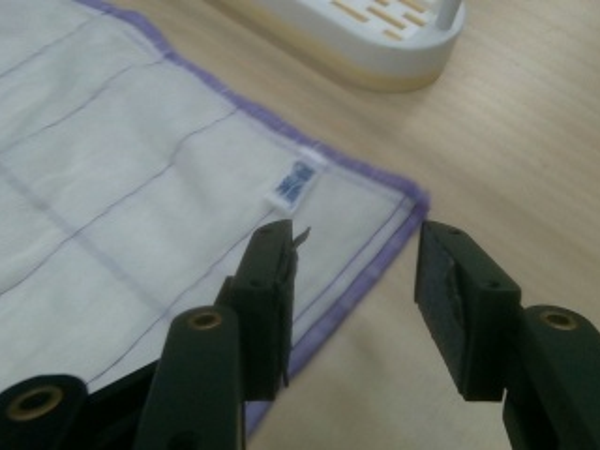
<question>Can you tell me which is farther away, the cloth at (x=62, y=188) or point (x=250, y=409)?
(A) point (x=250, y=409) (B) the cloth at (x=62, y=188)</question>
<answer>B</answer>
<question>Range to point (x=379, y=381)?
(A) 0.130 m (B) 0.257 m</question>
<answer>A</answer>
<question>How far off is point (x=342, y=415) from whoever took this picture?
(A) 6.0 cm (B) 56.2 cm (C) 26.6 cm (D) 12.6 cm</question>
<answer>D</answer>
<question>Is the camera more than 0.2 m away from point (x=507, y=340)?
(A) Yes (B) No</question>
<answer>B</answer>
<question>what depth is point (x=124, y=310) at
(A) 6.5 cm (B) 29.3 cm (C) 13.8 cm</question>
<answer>C</answer>
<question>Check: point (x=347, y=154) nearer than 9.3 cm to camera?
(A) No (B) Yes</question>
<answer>A</answer>
